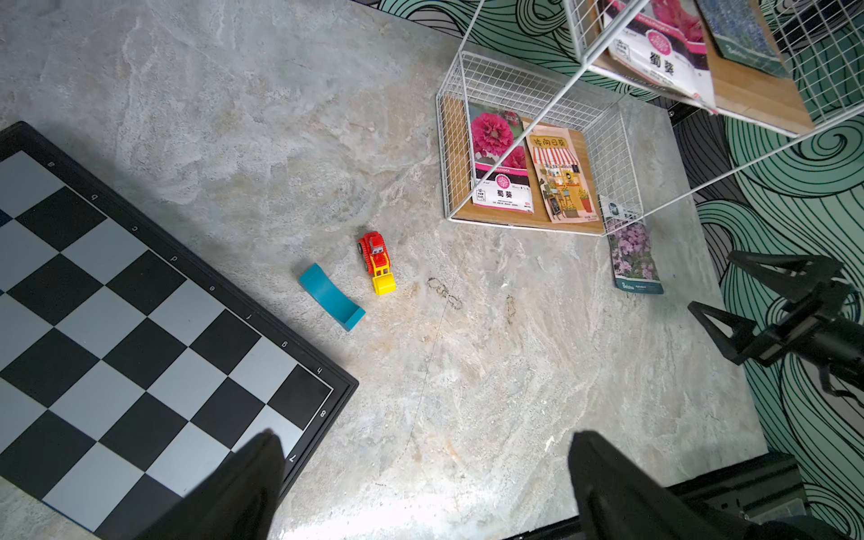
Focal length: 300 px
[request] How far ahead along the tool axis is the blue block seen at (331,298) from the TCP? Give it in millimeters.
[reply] 231 mm
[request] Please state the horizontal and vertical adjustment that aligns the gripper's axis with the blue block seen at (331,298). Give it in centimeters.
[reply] 10.6 cm left, 8.7 cm down
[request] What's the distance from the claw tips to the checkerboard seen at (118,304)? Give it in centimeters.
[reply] 30.2 cm
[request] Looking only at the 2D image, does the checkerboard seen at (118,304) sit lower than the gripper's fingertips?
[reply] no
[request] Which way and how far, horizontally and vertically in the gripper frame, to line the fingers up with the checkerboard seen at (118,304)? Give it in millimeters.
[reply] 257 mm left, 46 mm down
